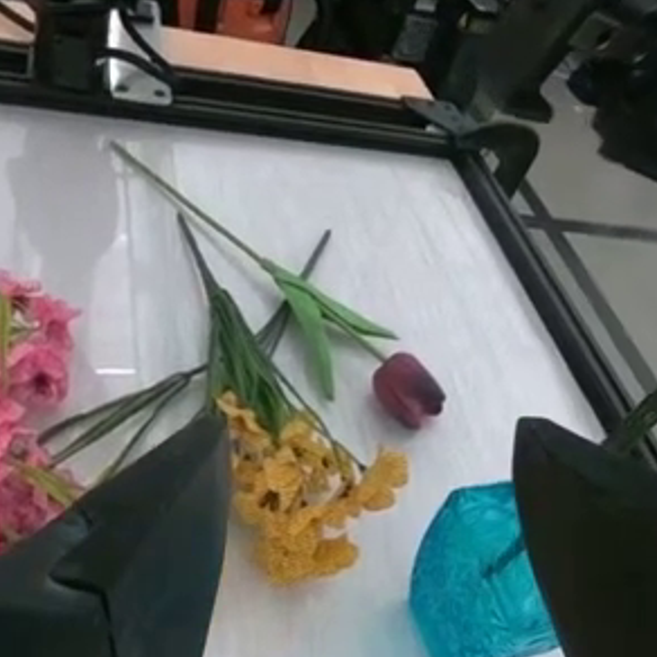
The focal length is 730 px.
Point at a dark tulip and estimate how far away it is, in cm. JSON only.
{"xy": [406, 388], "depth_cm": 44.3}
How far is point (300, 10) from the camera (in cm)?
240.4
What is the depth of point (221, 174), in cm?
58.5
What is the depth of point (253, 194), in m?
0.577
